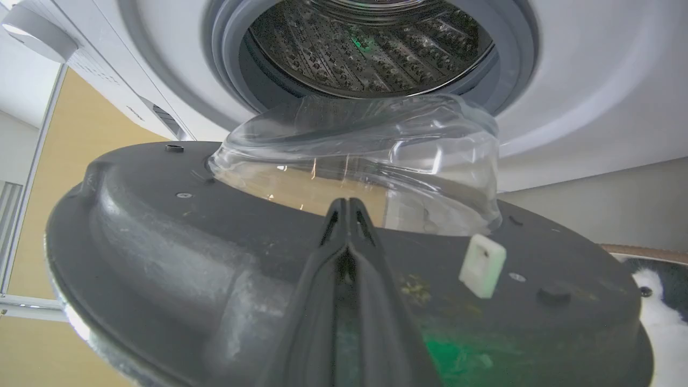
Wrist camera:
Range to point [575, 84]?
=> 23.7 cm
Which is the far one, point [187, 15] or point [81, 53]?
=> point [81, 53]
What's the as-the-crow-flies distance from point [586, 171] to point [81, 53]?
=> 69.6 cm
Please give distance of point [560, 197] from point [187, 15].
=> 65.8 cm
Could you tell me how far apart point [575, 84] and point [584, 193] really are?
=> 34.8 cm
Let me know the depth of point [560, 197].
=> 51.7 cm
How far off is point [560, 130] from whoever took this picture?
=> 30.0 cm
